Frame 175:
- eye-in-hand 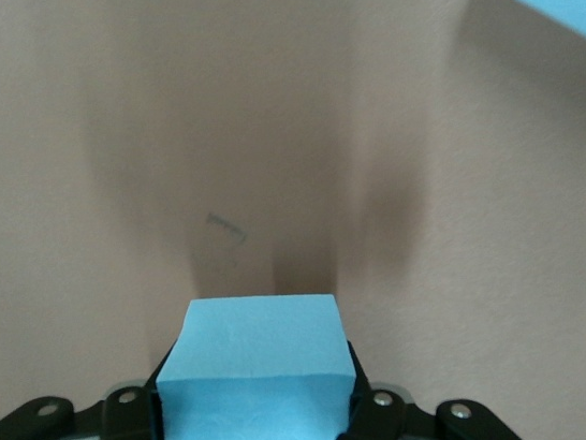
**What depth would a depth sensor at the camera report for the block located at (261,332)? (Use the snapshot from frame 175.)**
approximately 14.0 cm

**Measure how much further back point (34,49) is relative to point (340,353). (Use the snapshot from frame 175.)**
approximately 5.8 cm

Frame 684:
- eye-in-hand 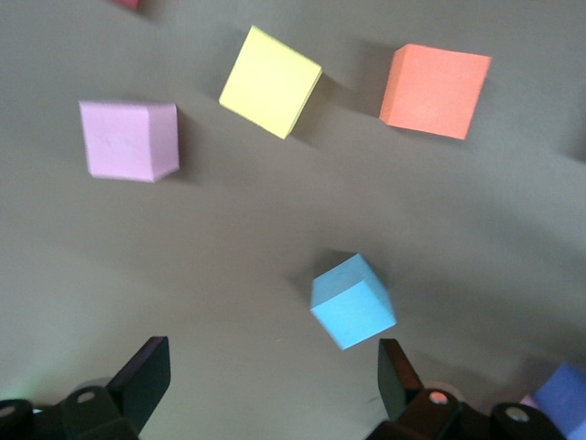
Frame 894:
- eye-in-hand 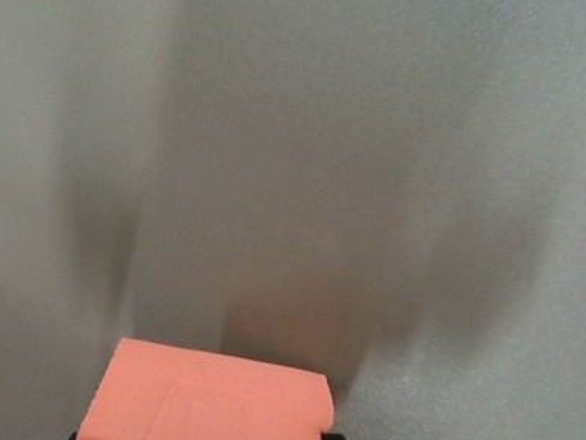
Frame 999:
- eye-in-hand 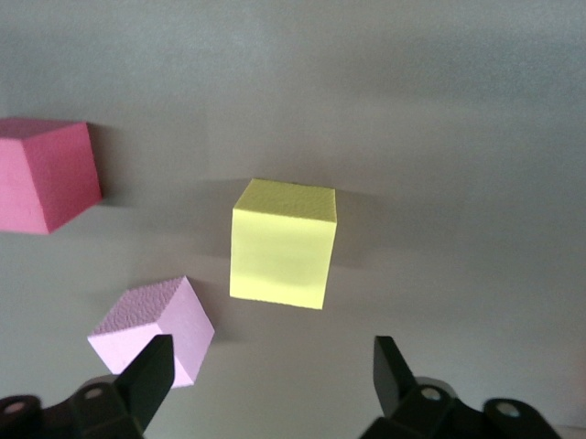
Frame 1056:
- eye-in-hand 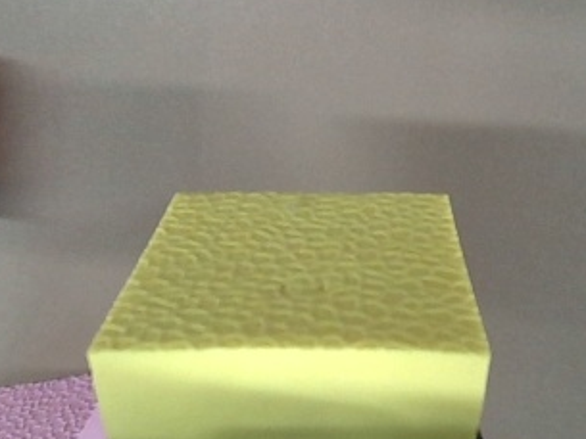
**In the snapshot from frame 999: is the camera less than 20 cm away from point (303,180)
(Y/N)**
N

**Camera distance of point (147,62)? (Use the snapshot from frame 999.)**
approximately 22.9 cm

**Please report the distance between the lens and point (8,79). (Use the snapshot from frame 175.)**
approximately 19.1 cm

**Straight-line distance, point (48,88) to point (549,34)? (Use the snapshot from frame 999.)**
approximately 31.9 cm

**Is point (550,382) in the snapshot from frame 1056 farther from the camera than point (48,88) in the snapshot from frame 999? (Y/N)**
Y

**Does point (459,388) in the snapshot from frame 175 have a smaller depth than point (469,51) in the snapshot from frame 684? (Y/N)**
Y

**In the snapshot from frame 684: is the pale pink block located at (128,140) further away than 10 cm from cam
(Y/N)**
Y

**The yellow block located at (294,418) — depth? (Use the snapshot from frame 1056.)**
approximately 11.8 cm

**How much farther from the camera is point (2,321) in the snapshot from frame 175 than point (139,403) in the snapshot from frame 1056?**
10.3 cm

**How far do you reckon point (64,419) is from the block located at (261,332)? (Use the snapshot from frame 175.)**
approximately 6.0 cm

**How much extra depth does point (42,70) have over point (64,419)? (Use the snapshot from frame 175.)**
approximately 8.2 cm

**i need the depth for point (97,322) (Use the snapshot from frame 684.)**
approximately 45.7 cm

